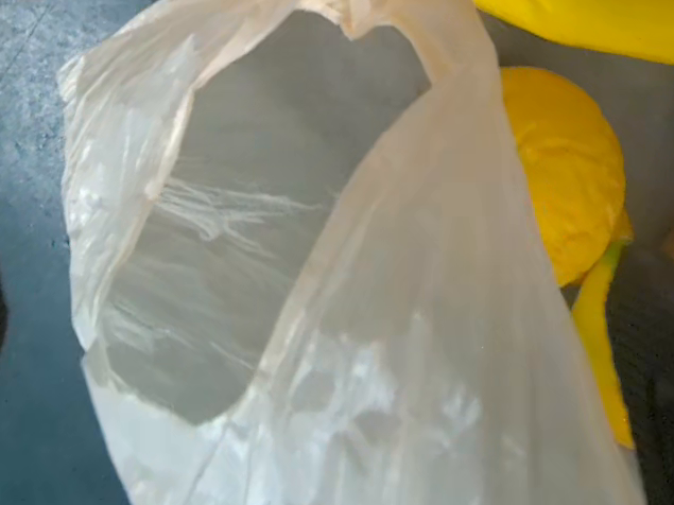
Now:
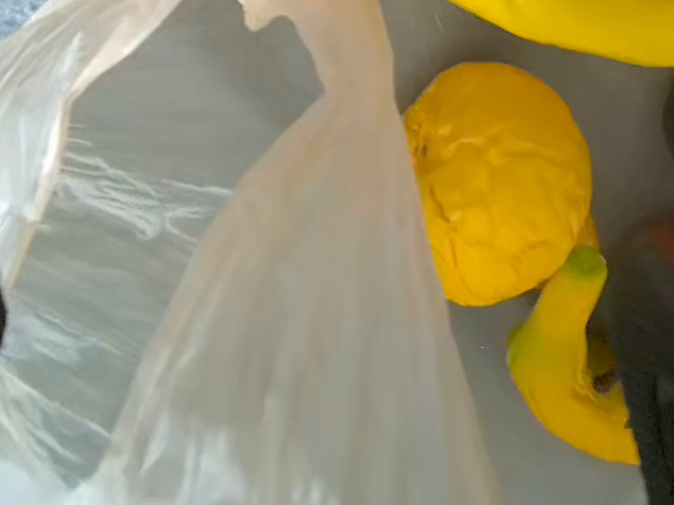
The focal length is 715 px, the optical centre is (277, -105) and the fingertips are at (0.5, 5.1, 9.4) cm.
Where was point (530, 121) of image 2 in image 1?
[562, 118]
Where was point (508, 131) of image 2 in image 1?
[542, 128]
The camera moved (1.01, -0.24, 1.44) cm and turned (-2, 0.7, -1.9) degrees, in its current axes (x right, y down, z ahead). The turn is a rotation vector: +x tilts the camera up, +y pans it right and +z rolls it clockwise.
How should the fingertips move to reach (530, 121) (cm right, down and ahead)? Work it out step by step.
In image 1: (562, 118)
Lens distortion: small
Without the rotation = (562, 118) rotated by (2, -0.7, 1.9) degrees = (542, 99)
Disparity in y = 99 - 121 = -22 px
Pixels from centre = 99 - (-105) = 204 px
Depth = (focal length * move down - pixels from centre * move ahead) / disparity = (715 * (-0.24) - 204 * 1.44) / (-22) = (-171.6 - 293.76) / (-22) = -465.36 / (-22) = 21.2 cm
Right of the camera: about 7.5 cm
Down from the camera: about 6.2 cm
Offset = (right, down, depth) - fingertips = (7.5, 6.2, 21.2) - (0.5, 5.1, 9.4) = (7.0, 1.1, 11.8) cm
Would closing now pinch that exact spot? no
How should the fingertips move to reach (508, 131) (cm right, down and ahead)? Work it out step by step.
In image 1: (542, 128)
Lens distortion: small
Without the rotation = (542, 128) rotated by (2, -0.7, 1.9) degrees = (522, 108)
Disparity in y = 108 - 131 = -23 px
Pixels from centre = 108 - (-105) = 213 px
Depth = (focal length * move down - pixels from centre * move ahead) / disparity = (715 * (-0.24) - 213 * 1.44) / (-23) = (-171.6 - 306.72) / (-23) = -478.32 / (-23) = 20.8 cm
Right of the camera: about 6.7 cm
Down from the camera: about 6.4 cm
Offset = (right, down, depth) - fingertips = (6.7, 6.4, 20.8) - (0.5, 5.1, 9.4) = (6.2, 1.3, 11.4) cm
Would closing now pinch that exact spot? no
